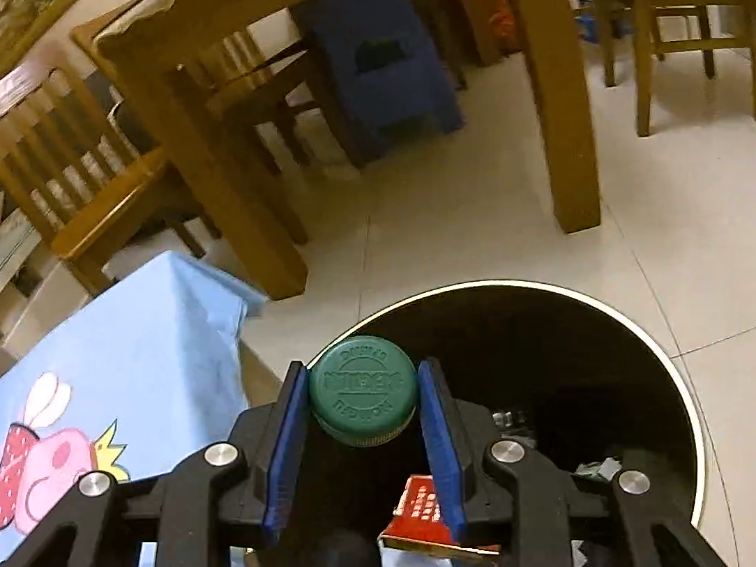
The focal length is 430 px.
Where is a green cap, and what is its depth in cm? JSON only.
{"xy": [364, 393], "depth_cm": 10.7}
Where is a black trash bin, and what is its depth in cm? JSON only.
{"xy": [662, 364], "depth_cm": 17.5}
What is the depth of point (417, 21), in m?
1.197
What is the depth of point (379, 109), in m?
1.338
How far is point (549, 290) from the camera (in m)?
0.240
